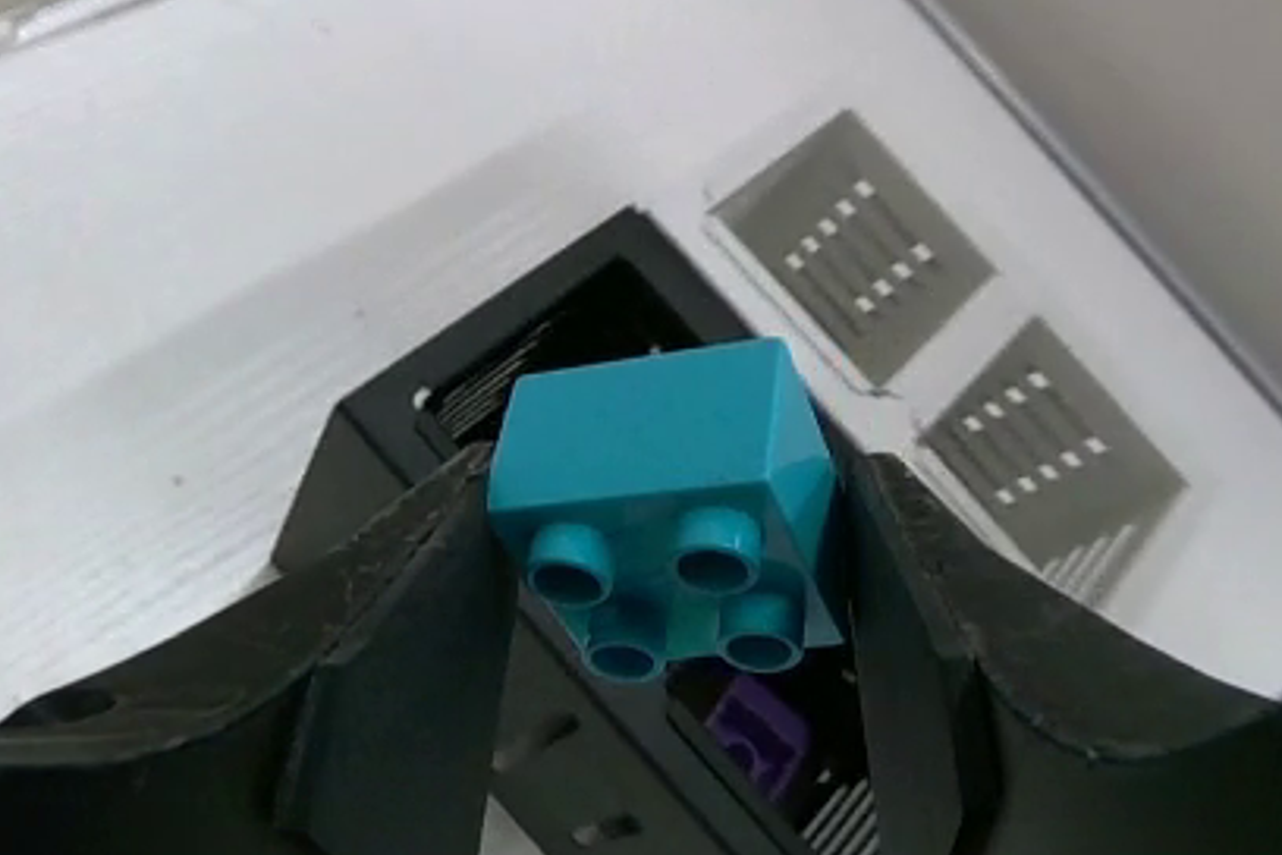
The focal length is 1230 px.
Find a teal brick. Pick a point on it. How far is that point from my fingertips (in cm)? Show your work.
Where the fingertips would meet: pixel (677, 475), depth ≈ 14.9 cm
Teal brick: pixel (658, 466), depth ≈ 12.0 cm
Ahead = object depth − fingertip depth = 12.0 − 14.9 = -2.9 cm
Right of the fingertips ≈ -0.1 cm
Down from the fingertips ≈ -0.4 cm
Distance = √(ahead² + right² + down²) = √((-2.9)² + (-0.1)² + (-0.4)²) = 2.9 cm
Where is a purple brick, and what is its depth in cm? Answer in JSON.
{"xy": [765, 743], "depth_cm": 39.1}
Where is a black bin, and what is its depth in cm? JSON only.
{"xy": [535, 303], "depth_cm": 32.3}
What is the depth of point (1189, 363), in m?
0.625
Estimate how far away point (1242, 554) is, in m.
0.580
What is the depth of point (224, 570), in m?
0.380
